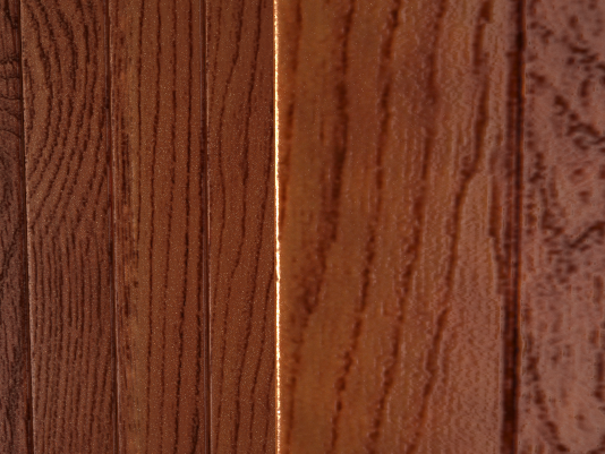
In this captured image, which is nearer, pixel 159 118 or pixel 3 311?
pixel 159 118

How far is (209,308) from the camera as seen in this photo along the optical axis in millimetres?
1091

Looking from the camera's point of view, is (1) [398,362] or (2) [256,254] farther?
(2) [256,254]

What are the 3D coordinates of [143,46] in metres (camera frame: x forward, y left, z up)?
(1.10, 0.17, 0.20)

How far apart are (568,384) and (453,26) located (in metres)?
0.14

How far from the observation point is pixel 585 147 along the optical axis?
37 cm

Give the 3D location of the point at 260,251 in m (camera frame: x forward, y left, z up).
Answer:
(1.06, 0.05, -0.03)

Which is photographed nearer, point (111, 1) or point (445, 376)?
point (445, 376)

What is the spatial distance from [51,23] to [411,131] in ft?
2.76

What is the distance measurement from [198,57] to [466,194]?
2.41ft

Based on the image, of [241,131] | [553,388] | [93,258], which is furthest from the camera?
[93,258]

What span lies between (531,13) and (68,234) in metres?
0.86

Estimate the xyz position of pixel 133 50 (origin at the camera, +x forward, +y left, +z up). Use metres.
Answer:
(1.11, 0.19, 0.19)

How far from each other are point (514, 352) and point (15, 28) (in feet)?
3.03

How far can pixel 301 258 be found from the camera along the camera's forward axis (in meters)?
0.41

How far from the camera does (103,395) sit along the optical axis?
45.0 inches

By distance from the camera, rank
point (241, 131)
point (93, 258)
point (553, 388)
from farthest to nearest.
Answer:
point (93, 258) > point (241, 131) > point (553, 388)

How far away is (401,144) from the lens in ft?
1.29

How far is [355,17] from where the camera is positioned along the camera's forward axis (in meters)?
0.40

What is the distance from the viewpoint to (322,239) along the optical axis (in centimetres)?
41

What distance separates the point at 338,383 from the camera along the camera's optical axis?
1.34ft

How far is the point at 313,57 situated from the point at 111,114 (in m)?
0.75

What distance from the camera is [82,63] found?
44.5 inches
